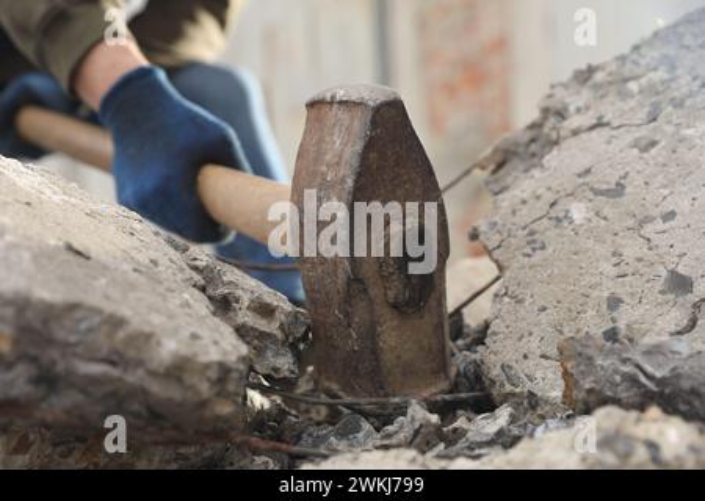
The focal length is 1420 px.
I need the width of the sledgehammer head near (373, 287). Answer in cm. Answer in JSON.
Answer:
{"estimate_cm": 7.8}
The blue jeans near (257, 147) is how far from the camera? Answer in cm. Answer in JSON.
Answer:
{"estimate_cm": 115.2}
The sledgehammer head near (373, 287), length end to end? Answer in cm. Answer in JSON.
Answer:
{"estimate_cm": 16.6}
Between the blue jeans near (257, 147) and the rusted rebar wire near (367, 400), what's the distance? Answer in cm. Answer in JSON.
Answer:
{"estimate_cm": 43.1}
